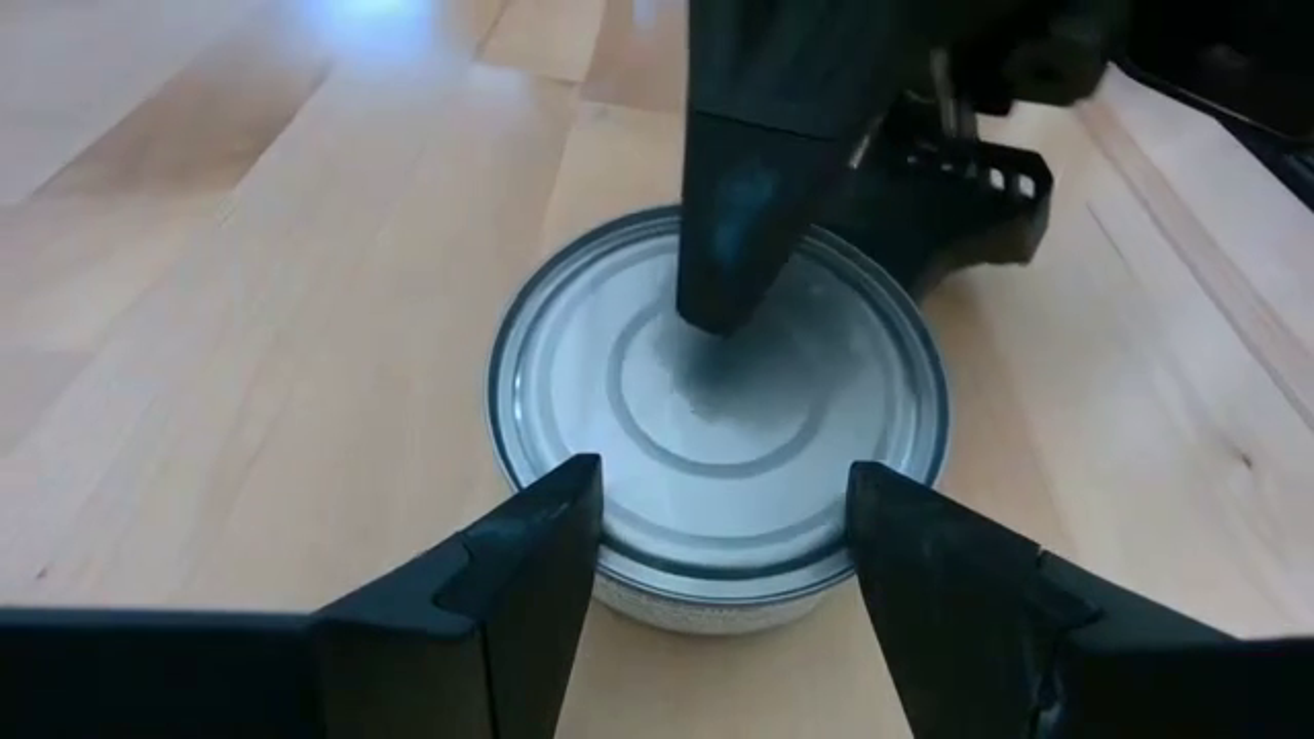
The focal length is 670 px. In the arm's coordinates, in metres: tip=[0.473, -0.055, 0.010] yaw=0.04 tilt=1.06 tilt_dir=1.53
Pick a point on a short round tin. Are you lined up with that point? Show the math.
Short round tin: at (717, 419)
Where the gripper would land if it went straight down: (724, 491)
Offset right in the image ≈ -0.002 m
Offset up in the image ≈ 0.011 m
Image right, in the arm's axes = (cos(yaw), sin(yaw)) = (cos(0.04), sin(0.04)) = (0.999, 0.040)
Image up, in the arm's axes = (-sin(yaw), cos(yaw)) = (-0.040, 0.999)
Move = offset right × image right + offset up × image up = -0.002 × (0.999, 0.040) + 0.011 × (-0.040, 0.999) = (-0.002, 0.011) m
New position = tip + move = (0.473, -0.055) + (-0.002, 0.011) = (0.471, -0.044) m
Distance to move = √((-0.002)² + 0.011²) = 0.011 m
Lined up (within 0.02 m)? 0.011 < 0.02, so yes
